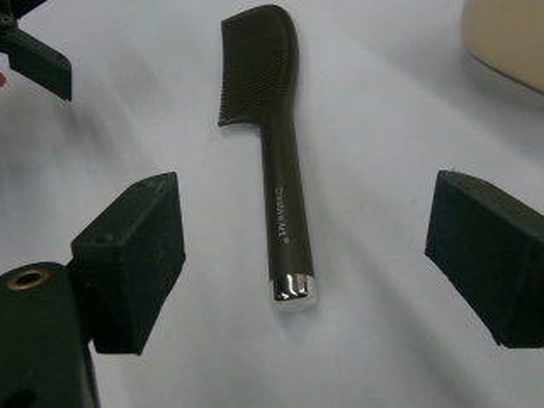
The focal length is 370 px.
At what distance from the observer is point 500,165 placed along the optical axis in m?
0.165

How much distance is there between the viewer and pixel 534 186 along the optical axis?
15.6cm

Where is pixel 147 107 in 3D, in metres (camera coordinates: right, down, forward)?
(-0.086, -0.066, 0.256)

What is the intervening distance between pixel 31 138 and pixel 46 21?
155 millimetres

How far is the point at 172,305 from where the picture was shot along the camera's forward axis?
0.591 feet

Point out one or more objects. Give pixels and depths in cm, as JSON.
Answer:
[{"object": "shiny cap", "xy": [291, 286], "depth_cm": 14.7}, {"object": "handle", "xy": [286, 230], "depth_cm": 15.9}]

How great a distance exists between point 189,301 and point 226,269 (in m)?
0.023

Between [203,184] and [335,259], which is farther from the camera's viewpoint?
[203,184]

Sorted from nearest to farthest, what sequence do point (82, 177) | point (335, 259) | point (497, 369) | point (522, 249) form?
point (522, 249) → point (497, 369) → point (335, 259) → point (82, 177)

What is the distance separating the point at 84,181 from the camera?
240mm

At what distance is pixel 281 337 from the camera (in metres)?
0.158

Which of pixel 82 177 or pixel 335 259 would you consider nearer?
pixel 335 259

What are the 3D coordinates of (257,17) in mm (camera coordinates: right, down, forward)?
(-10, -132, 261)

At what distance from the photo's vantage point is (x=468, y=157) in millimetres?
171

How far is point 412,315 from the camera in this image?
14.7cm

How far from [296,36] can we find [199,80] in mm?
71

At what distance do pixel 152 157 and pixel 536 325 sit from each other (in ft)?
0.692

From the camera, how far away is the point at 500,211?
0.252 ft
